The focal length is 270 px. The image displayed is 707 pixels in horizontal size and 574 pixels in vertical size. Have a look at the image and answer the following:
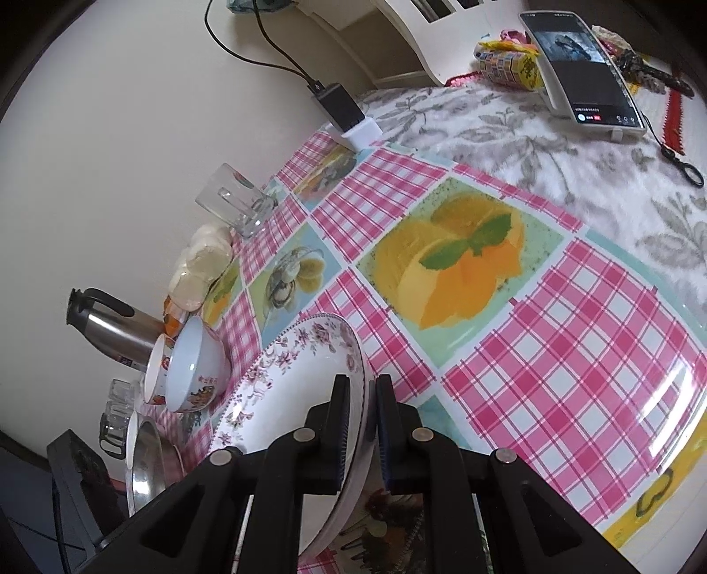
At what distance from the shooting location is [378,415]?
96 millimetres

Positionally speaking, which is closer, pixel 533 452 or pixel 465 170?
pixel 533 452

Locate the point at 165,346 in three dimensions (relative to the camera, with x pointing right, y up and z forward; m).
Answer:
(-0.271, -0.049, 0.310)

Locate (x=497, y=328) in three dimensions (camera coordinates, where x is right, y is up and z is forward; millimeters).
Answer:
(76, -9, 136)

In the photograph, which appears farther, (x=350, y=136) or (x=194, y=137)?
(x=194, y=137)

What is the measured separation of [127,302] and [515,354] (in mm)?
809

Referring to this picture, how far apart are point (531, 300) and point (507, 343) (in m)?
0.03

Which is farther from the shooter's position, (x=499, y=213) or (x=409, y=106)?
(x=409, y=106)

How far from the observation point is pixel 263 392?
21.6cm

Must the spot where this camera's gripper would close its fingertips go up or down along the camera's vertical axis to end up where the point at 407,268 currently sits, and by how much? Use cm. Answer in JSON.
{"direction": "up", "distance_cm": 6.7}

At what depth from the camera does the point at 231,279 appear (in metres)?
0.38

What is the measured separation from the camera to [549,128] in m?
0.15

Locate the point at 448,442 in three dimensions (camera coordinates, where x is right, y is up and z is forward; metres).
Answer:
(0.027, -0.040, 0.073)

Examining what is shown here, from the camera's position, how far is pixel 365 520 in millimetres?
128

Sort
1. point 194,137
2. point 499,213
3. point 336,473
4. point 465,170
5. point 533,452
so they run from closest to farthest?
point 336,473
point 533,452
point 499,213
point 465,170
point 194,137

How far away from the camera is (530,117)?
0.558 ft

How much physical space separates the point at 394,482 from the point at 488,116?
31.2 cm

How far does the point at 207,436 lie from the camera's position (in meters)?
0.26

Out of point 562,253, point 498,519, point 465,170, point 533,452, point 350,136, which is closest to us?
point 498,519

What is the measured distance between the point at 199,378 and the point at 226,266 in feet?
0.84

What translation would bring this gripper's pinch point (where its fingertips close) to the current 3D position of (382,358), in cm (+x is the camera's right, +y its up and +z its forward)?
(1.4, 0.6, 4.4)

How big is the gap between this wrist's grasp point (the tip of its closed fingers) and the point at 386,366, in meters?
0.04

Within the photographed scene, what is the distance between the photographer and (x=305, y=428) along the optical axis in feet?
0.27

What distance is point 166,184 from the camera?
0.44 metres

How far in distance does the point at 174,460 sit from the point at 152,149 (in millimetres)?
585

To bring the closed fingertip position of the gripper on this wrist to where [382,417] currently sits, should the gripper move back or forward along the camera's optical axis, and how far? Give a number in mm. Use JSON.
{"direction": "back", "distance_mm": 40}

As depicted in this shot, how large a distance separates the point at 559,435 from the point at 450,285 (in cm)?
11.1
